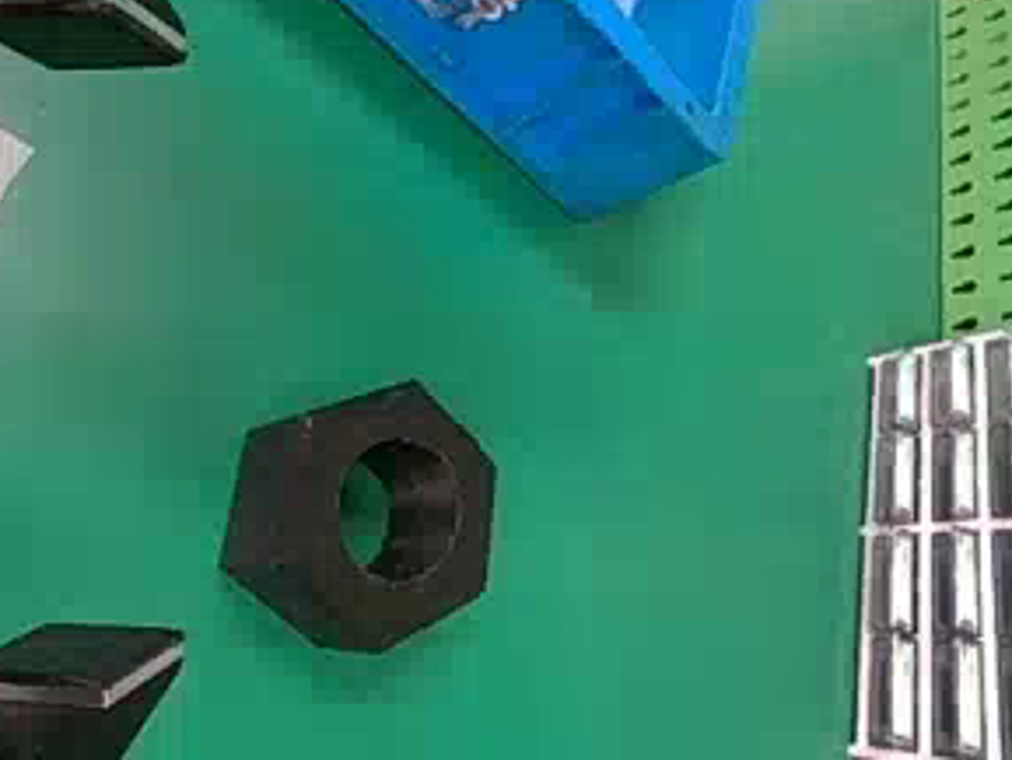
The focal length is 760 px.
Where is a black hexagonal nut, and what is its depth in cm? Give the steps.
Pixel: (355, 604)
Edges: (227, 568), (491, 486)
Size in the image = √((491 - 227)² + (568 - 486)²) = 276 px
Actual size ≈ 9.8 cm
Distance = focal length × actual size / size in the image = 760 × 9.8 / 276 = 27.0 cm
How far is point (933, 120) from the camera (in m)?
0.970
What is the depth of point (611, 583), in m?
0.406
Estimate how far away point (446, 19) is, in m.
0.347
